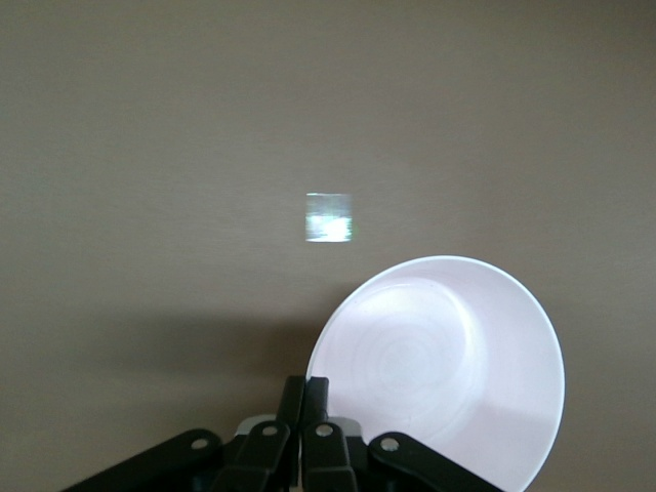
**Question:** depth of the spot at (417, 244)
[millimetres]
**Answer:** about 244 mm

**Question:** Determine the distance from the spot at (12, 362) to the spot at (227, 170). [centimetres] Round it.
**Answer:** about 16 cm

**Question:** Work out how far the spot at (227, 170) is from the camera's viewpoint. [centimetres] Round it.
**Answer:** about 24 cm

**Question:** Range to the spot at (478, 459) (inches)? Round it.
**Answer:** about 7 in

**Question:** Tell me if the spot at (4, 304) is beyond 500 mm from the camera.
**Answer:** no

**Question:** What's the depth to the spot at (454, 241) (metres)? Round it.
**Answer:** about 0.25 m

